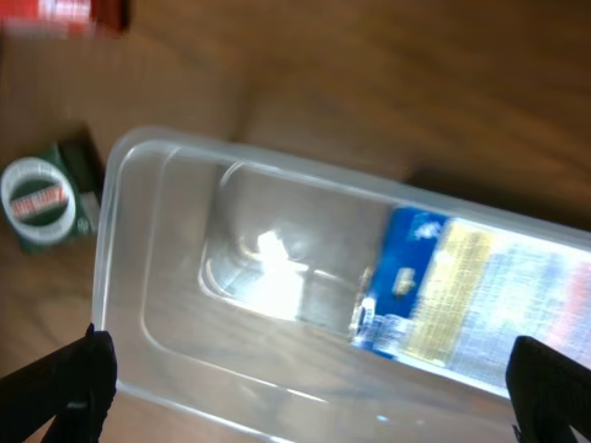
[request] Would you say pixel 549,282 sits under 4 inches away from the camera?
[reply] nope
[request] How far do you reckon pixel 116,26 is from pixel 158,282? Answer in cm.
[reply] about 17.4 centimeters
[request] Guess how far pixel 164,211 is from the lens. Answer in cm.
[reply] about 28.4 centimeters
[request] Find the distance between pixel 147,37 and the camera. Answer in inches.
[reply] about 10.1 inches
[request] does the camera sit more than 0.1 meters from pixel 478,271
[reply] yep
